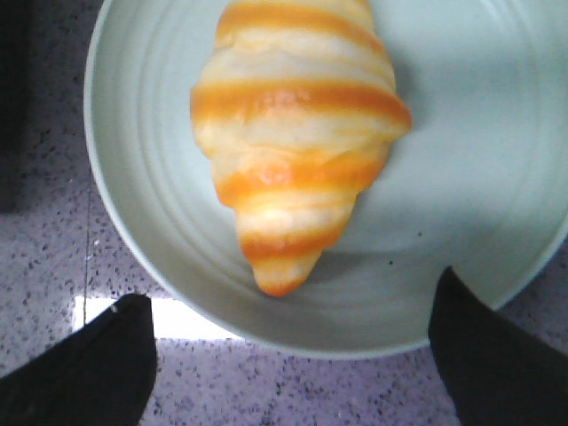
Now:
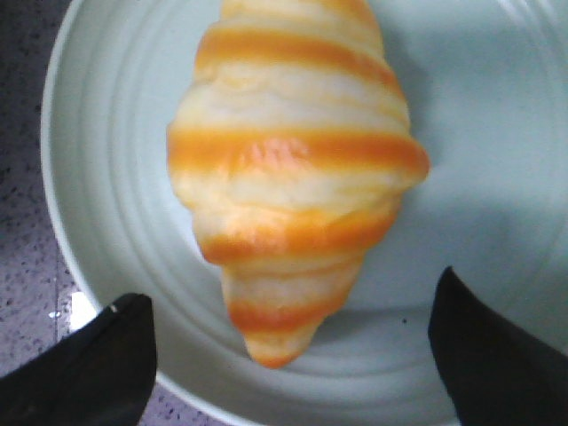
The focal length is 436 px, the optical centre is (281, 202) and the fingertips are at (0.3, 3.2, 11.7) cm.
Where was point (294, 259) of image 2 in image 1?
[298, 192]
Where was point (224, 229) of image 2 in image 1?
[239, 167]
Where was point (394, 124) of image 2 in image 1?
[381, 82]
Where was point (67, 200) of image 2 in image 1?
[104, 154]
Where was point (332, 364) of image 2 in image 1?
[328, 297]
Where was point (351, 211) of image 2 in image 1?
[346, 151]
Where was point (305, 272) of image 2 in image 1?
[307, 205]
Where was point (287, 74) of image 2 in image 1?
[294, 37]
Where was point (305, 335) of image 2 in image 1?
[306, 265]
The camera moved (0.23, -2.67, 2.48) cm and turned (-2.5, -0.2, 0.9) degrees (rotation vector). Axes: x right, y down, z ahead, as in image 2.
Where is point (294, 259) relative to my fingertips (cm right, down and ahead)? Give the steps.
In image 1: (298, 192)
Lens distortion: small
Without the rotation = (298, 192) rotated by (2.5, 0.2, -0.9) degrees = (299, 173)
Shift in y = 173 − 259 = -86 px
Pixels from centre = 173 − 202 = -29 px
Depth = (focal length × move down − pixels from centre × move ahead) ÷ shift = (436 × (-2.67) − (-29) × 2.48) ÷ (-86) = (-1164.12 − (-71.92)) ÷ (-86) = -1092.2 ÷ (-86) = 12.7 cm
Right of the camera = (x − centre x) × depth ÷ focal length = (294 − 281) × 12.7 ÷ 436 = 0.4 cm
Down from the camera = (y − centre y) × depth ÷ focal length = (259 − 202) × 12.7 ÷ 436 = 1.7 cm
From the fingertips = (right, down, depth) − fingertips = (0.4, 1.7, 12.7) − (0.3, 3.2, 11.7) = (0.1, -1.5, 1.0) cm
If I closed now, would that point be between the fingertips? no
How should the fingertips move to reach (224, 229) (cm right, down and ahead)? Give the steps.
In image 1: (239, 167)
Lens distortion: small
Without the rotation = (239, 167) rotated by (2.5, 0.2, -0.9) degrees = (240, 148)
Shift in y = 148 − 229 = -81 px
Pixels from centre = 148 − 202 = -54 px
Depth = (focal length × move down − pixels from centre × move ahead) ÷ shift = (436 × (-2.67) − (-54) × 2.48) ÷ (-81) = (-1164.12 − (-133.92)) ÷ (-81) = -1030.2 ÷ (-81) = 12.7 cm
Right of the camera = (x − centre x) × depth ÷ focal length = (224 − 281) × 12.7 ÷ 436 = -1.7 cm
Down from the camera = (y − centre y) × depth ÷ focal length = (229 − 202) × 12.7 ÷ 436 = 0.8 cm
From the fingertips = (right, down, depth) − fingertips = (-1.7, 0.8, 12.7) − (0.3, 3.2, 11.7) = (-2.0, -2.4, 1.0) cm
If I closed now, would that point be between the fingertips? no
